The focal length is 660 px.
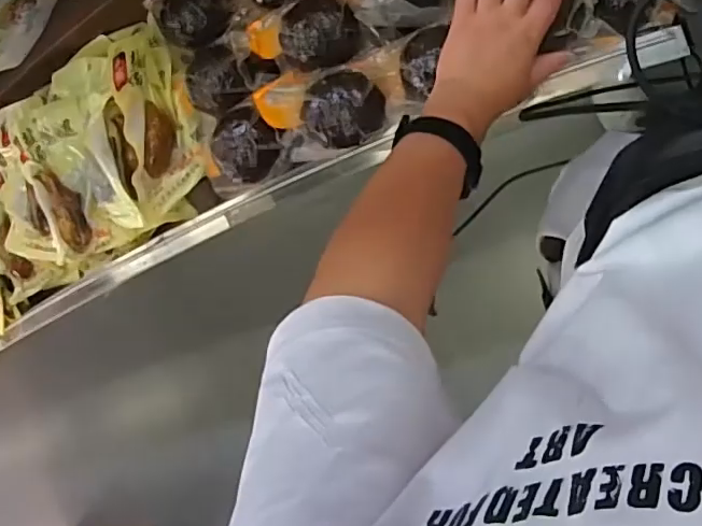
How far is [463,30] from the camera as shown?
0.535 metres

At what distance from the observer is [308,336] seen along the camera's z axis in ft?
1.122

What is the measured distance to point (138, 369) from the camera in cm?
174.4

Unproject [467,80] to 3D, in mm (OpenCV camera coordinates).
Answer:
(89, -148, 518)

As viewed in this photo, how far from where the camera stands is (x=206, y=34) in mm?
667

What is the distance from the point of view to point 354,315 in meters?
0.345

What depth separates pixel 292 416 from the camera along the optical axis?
30.1cm

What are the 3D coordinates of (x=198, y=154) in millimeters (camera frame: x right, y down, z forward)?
(-184, -124, 758)

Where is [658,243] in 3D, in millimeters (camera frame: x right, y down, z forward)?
(151, -11, 303)

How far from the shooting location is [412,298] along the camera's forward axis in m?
0.377

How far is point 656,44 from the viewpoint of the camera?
0.564m

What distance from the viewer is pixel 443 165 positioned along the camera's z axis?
44.8 centimetres
